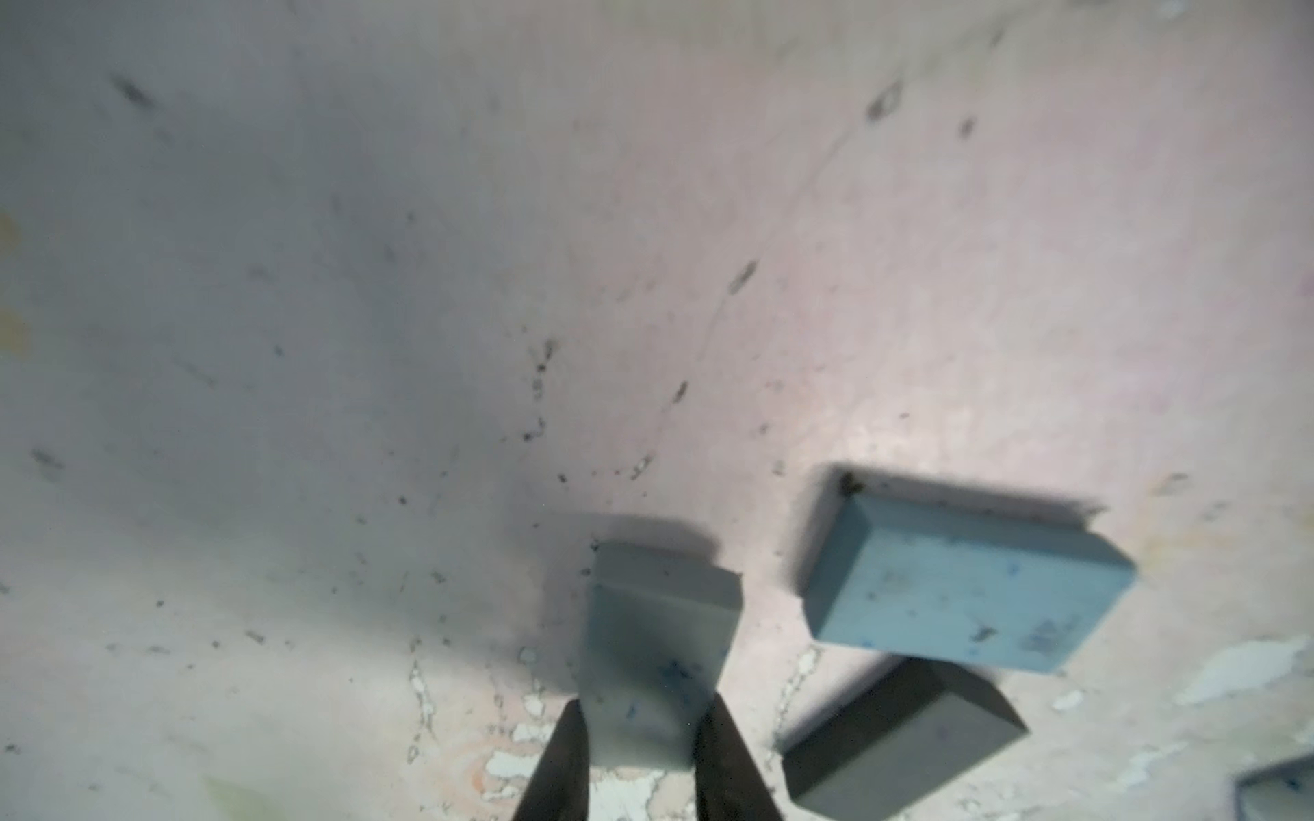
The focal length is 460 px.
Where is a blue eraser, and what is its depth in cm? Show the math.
Location: (933, 583)
Opposite edges: (957, 662), (980, 514)
Apparent size = sqrt((980 - 957)^2 + (662 - 514)^2) = 150 px
Actual size ≈ 2.6 cm
Depth = focal length * actual size / apparent size = 460 * 2.6 / 150 = 8.0 cm
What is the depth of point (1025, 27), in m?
0.047
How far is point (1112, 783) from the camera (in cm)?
11.3
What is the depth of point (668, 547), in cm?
8.0
